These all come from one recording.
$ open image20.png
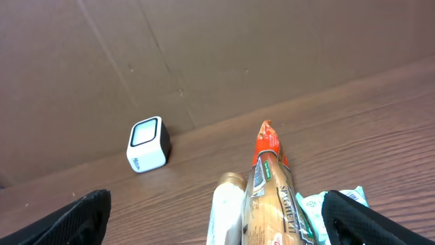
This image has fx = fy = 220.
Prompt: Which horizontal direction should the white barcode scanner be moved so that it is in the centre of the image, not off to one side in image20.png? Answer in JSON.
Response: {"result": "right"}

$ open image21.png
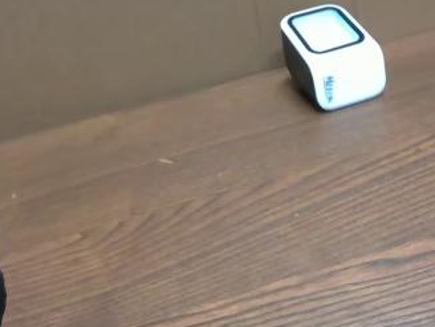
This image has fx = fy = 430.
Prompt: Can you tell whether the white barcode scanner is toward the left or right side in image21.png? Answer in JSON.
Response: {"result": "right"}

